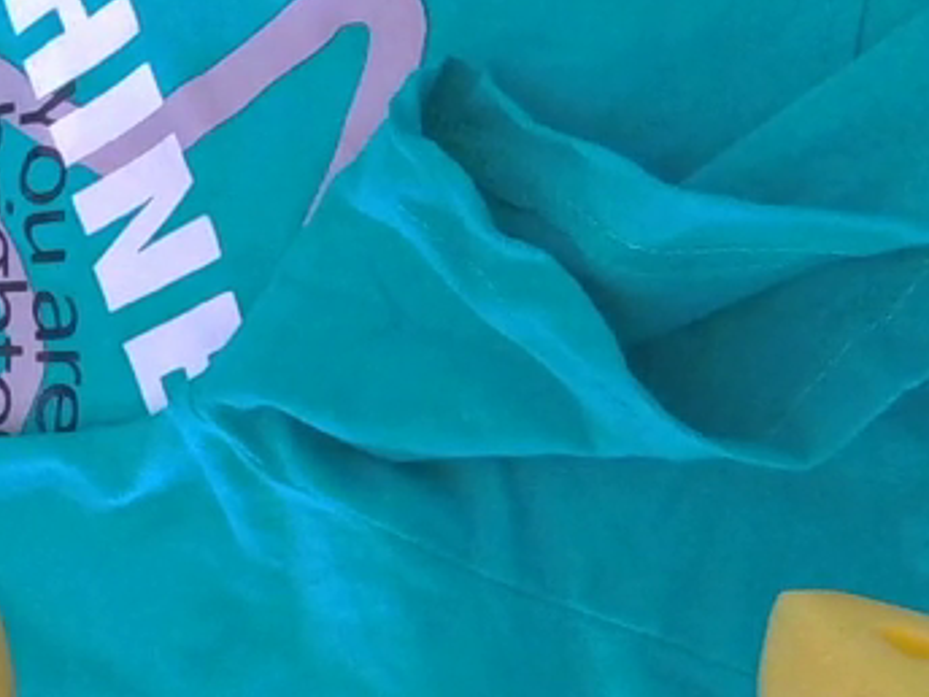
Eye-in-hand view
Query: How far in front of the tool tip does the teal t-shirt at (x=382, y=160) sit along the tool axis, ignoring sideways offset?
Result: 10.2 centimeters ahead.
